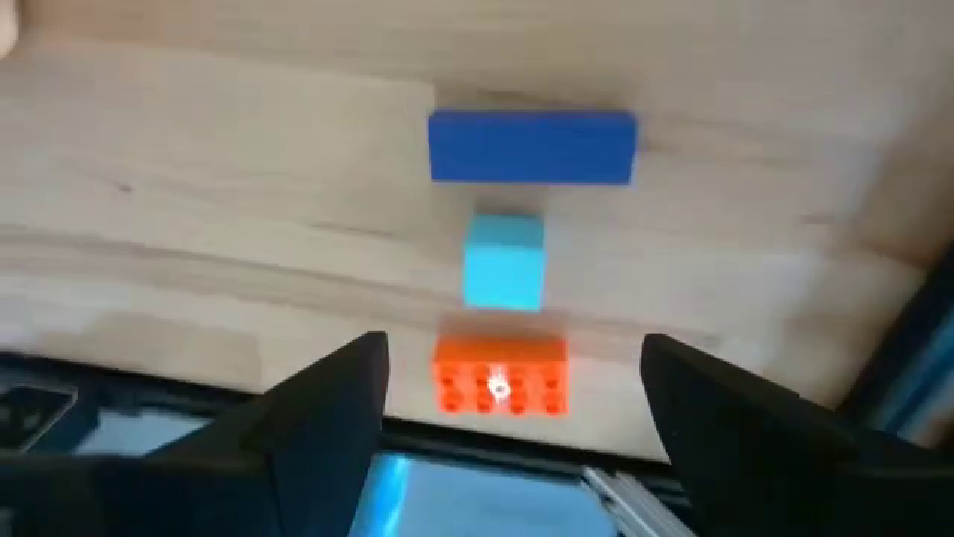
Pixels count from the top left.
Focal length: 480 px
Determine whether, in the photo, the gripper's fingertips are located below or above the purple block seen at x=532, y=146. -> Below
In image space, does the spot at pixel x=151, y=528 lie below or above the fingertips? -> Below
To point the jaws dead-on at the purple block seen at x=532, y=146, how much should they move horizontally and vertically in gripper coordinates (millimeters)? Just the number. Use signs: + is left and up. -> (-11, 34)
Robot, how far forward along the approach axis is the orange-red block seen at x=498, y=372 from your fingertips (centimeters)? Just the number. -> 9.9
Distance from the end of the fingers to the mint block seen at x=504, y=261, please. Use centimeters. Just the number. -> 8.0
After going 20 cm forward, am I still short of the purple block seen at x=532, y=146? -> No
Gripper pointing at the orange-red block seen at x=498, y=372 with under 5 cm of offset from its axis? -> No
